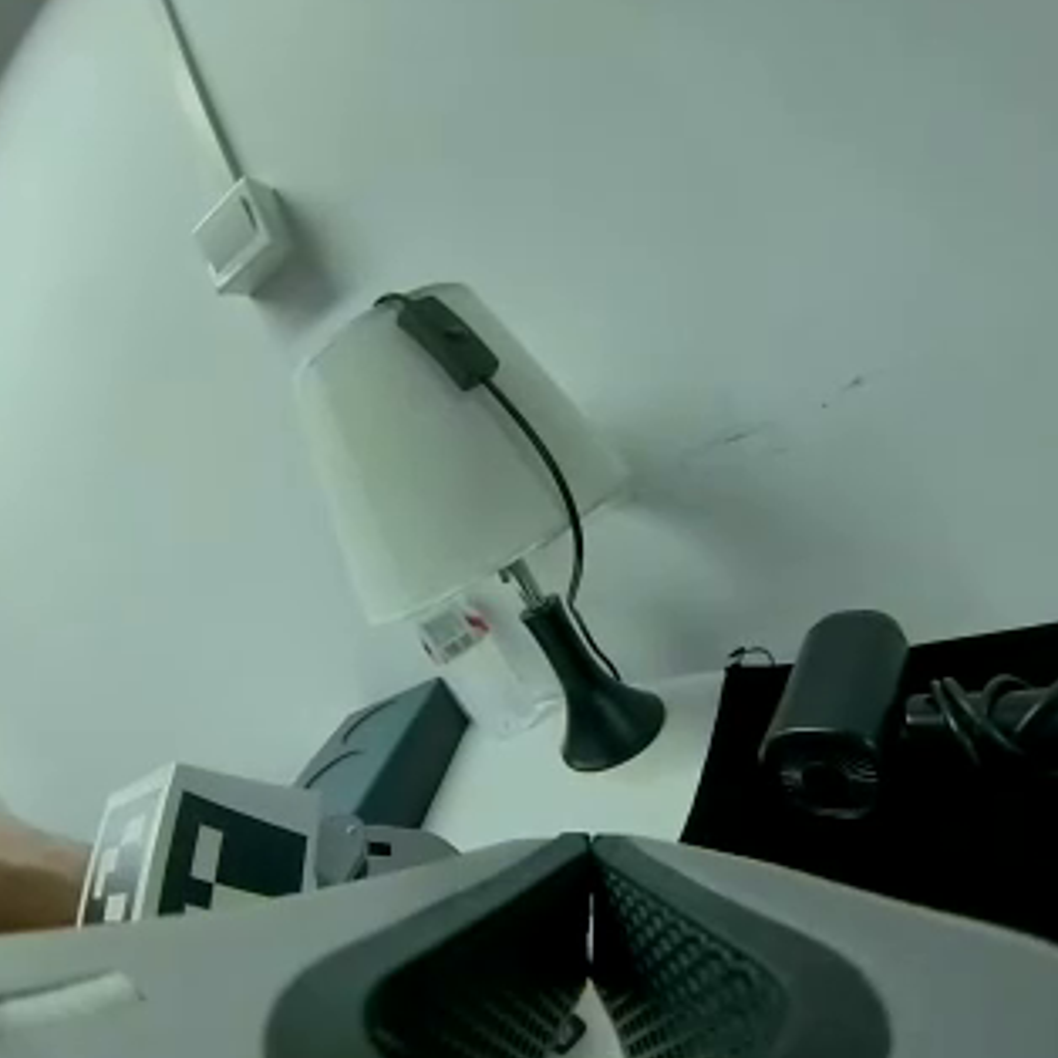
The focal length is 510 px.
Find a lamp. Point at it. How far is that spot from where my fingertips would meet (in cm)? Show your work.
Where the fingertips would meet: at (568, 825), depth ≈ 10.7 cm
Lamp: at (453, 463), depth ≈ 26.6 cm
Ahead = object depth − fingertip depth = 26.6 − 10.7 = 15.9 cm
Right of the fingertips ≈ -7.2 cm
Down from the fingertips ≈ -11.9 cm
Straight-line distance = √(ahead² + right² + down²) = √(15.9² + (-7.2)² + (-11.9)²) = 21.1 cm
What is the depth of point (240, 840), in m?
0.138
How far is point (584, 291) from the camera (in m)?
0.391
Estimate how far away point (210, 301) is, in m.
0.438
